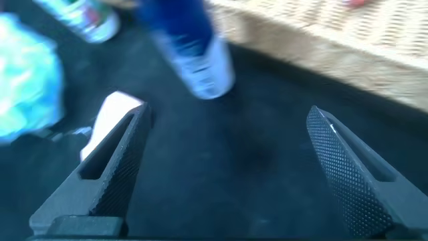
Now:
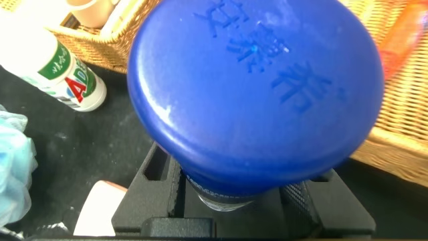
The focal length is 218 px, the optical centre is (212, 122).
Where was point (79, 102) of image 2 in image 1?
[96, 31]
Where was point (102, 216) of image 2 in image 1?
[116, 117]
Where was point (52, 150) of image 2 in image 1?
[75, 74]
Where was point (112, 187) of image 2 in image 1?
[124, 97]
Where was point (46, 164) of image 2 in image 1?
[71, 85]
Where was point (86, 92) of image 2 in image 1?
[100, 20]
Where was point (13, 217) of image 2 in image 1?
[51, 120]
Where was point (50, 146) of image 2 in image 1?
[73, 72]
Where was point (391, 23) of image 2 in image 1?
out of view
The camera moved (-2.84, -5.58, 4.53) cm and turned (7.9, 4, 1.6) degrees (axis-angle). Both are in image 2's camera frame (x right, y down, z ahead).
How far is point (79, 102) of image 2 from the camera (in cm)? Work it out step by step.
In image 1: (96, 31)
Lens distortion: small
Corrected for the turn = (96, 31) rotated by (-7.9, -4, -1.6) degrees = (80, 65)
Shift in y = 65 - 102 = -37 px
Pixels from centre = 65 - 122 = -57 px
Depth = (focal length · move down - pixels from centre · move ahead) / shift = (218 · (-5.58) - (-57) · 4.53) / (-37) = (-1216.44 - (-258.21)) / (-37) = -958.23 / (-37) = 25.9 cm
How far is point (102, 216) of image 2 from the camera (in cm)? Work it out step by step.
In image 1: (116, 117)
Lens distortion: small
Corrected for the turn = (116, 117) rotated by (-7.9, -4, -1.6) degrees = (97, 151)
Shift in y = 151 - 216 = -65 px
Pixels from centre = 151 - 122 = 29 px
Depth = (focal length · move down - pixels from centre · move ahead) / shift = (218 · (-5.58) - 29 · 4.53) / (-65) = (-1216.44 - 131.37) / (-65) = -1347.81 / (-65) = 20.7 cm
